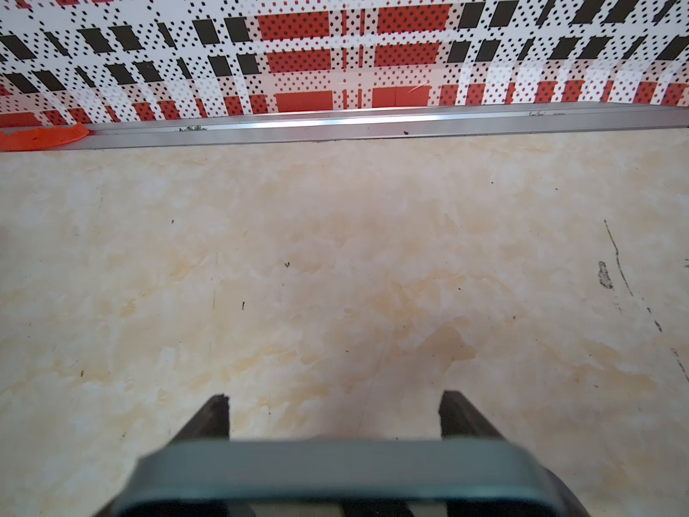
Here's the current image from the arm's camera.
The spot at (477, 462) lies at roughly 49 millimetres from the camera.
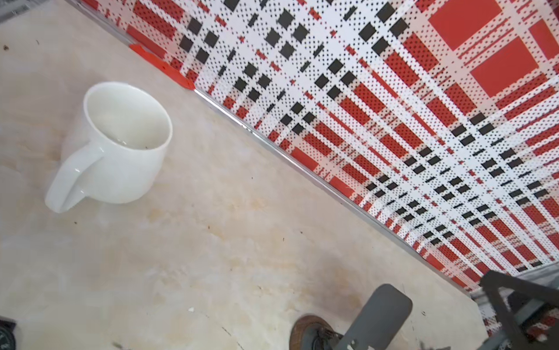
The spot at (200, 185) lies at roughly 409 millimetres from the camera.
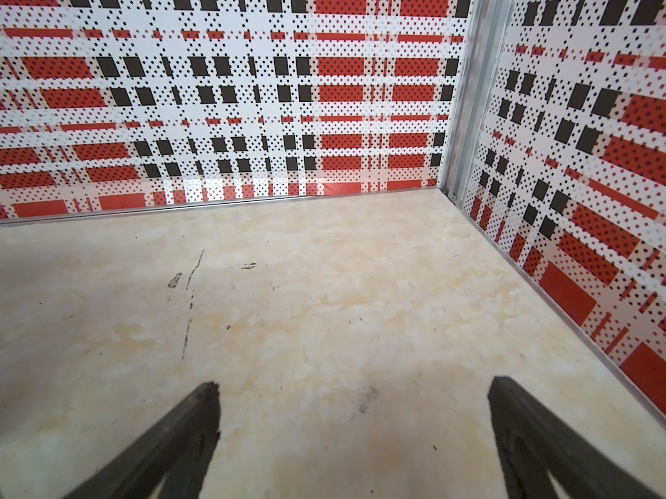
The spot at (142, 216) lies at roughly 428 millimetres from the camera.
